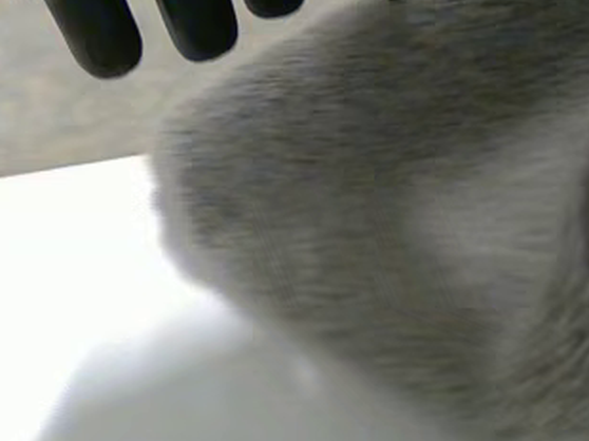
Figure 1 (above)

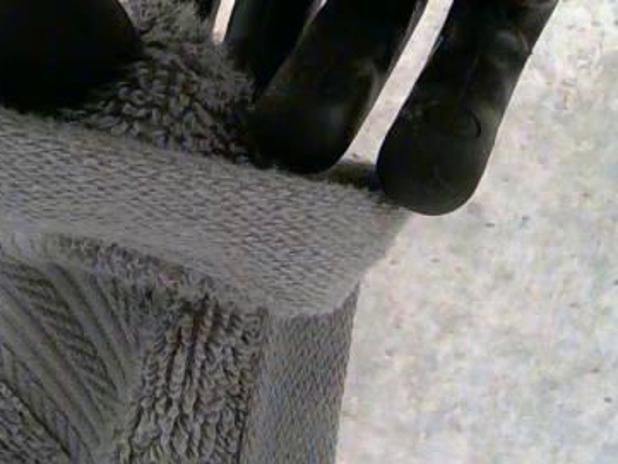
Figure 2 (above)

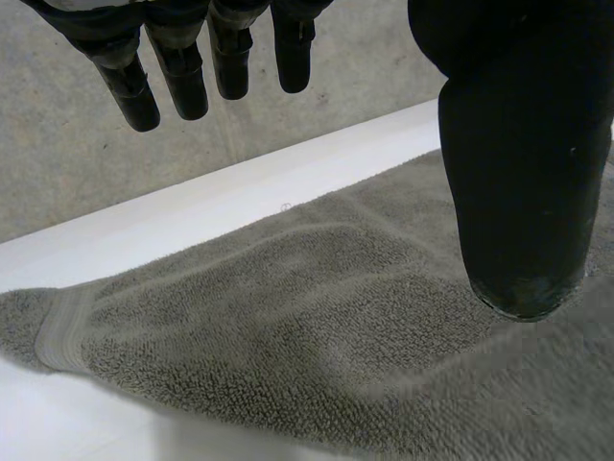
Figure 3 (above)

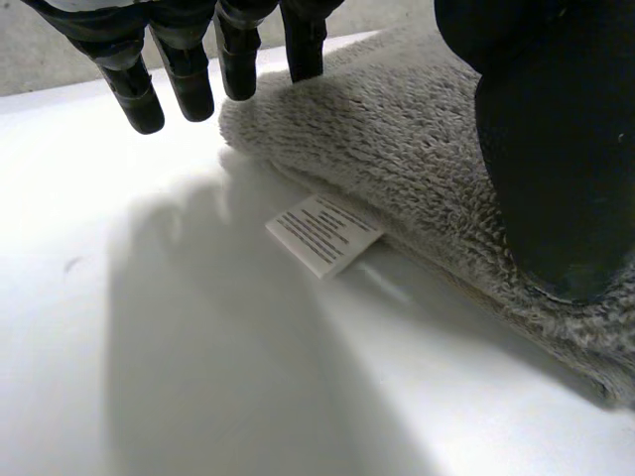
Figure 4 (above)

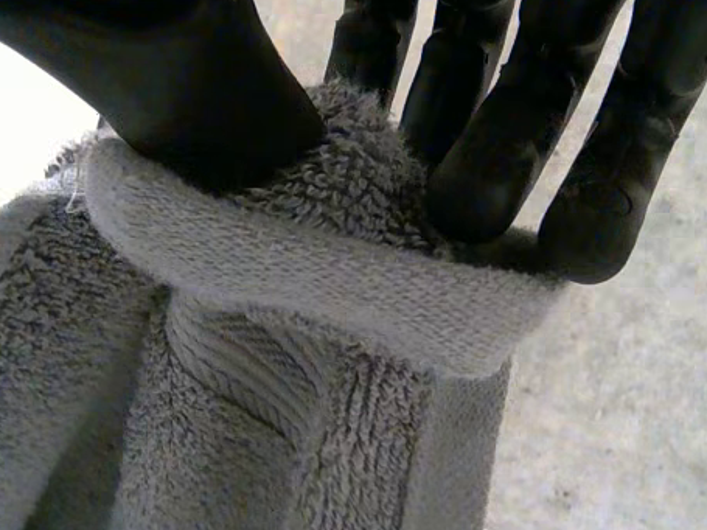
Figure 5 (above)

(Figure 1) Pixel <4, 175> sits six hundred thirty-one millimetres from the camera.
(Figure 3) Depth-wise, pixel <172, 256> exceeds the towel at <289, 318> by one hundred thirty-two millimetres.
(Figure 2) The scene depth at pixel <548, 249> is six hundred sixty-seven millimetres.
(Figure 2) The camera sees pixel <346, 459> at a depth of seven hundred five millimetres.
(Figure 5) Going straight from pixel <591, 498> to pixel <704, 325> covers two hundred seventeen millimetres.
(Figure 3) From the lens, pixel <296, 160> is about six hundred ninety-two millimetres away.
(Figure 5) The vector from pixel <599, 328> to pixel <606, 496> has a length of one hundred seventy-nine millimetres.
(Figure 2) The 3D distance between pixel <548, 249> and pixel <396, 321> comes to one hundred fifty-eight millimetres.
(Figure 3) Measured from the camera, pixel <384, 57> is eight hundred eleven millimetres away.
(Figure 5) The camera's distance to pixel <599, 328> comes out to six hundred thirty-three millimetres.
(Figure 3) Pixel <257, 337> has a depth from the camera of two hundred forty-one millimetres.
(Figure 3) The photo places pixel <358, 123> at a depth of eight hundred thirty-four millimetres.
